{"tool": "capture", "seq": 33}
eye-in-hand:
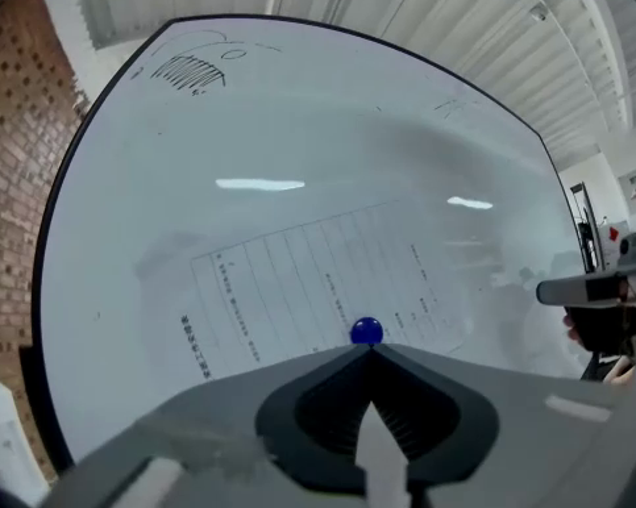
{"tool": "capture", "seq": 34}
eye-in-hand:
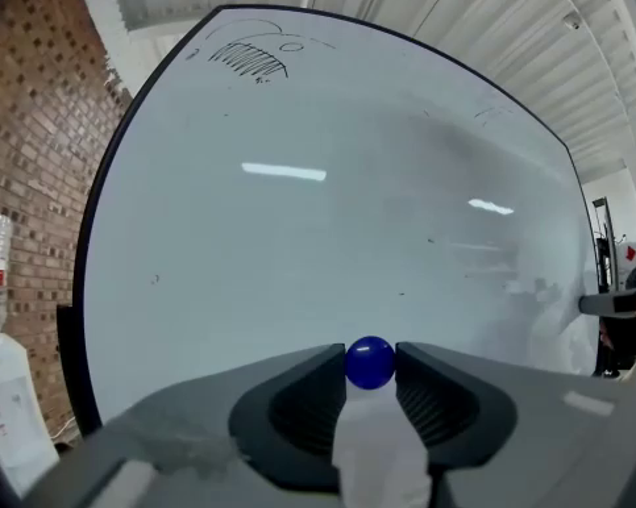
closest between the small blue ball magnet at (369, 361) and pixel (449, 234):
small blue ball magnet at (369, 361)
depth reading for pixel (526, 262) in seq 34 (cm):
22.6
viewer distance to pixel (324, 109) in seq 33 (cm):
21.0
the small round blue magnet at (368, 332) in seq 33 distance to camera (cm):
16.5
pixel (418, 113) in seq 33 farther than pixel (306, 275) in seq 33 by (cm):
7.7
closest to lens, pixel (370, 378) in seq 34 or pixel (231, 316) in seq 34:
pixel (370, 378) in seq 34
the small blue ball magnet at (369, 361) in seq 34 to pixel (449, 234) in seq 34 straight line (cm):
19.1
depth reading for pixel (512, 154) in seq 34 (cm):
25.8
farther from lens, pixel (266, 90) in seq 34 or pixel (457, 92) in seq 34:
pixel (457, 92) in seq 34
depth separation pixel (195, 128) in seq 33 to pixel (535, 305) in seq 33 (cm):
3.9
